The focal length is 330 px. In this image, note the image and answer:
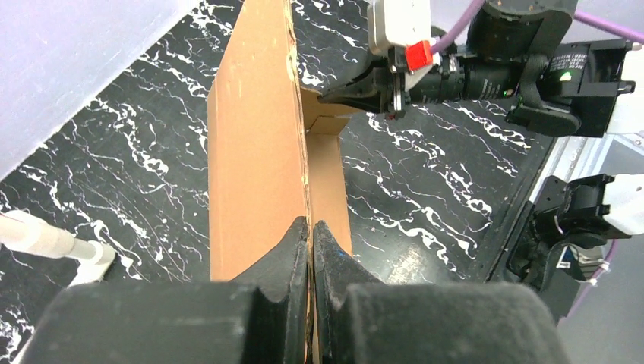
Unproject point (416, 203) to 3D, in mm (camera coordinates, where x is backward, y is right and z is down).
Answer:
(-560, 171, 31)

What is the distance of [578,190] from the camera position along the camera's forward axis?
454 mm

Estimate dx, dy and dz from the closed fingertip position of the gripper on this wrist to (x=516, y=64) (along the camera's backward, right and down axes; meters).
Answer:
(-0.144, 0.183, -0.127)

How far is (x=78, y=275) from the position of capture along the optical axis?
1.516ft

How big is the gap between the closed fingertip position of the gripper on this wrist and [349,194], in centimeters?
41.3

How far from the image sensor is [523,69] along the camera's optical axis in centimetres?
29.4

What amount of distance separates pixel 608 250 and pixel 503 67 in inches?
18.41

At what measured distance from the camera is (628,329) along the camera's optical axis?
1.693ft

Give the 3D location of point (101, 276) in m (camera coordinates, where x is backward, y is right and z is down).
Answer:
(-0.474, -0.313, 0.133)

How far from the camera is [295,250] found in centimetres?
10.1

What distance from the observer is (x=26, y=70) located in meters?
0.474

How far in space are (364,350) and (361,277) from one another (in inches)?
2.02

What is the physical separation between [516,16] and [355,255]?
1.244 feet

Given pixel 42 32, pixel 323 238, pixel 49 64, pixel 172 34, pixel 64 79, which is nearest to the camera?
pixel 323 238

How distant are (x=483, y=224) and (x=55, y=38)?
2.415 ft

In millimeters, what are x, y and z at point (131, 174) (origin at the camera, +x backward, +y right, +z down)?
(-542, -306, -17)

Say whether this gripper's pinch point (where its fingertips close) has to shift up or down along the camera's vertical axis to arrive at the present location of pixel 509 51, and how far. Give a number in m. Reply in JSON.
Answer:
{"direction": "up", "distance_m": 0.132}

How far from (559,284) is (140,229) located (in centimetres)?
68.0

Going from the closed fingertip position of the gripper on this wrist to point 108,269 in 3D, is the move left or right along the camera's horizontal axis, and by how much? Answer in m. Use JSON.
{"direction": "left", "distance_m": 0.311}

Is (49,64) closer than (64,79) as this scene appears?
Yes

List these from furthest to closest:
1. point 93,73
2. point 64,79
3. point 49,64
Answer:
point 93,73, point 64,79, point 49,64

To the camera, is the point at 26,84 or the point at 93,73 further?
the point at 93,73

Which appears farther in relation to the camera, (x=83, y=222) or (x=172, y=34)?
(x=172, y=34)

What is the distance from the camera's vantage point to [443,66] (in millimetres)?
313

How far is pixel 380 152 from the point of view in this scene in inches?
23.08

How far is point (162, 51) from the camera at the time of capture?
2.044ft

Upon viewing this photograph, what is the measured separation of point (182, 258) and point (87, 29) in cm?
39.4
